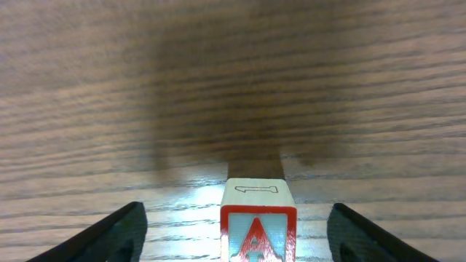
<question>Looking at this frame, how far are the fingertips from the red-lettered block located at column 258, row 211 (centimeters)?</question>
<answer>1.2 centimeters</answer>
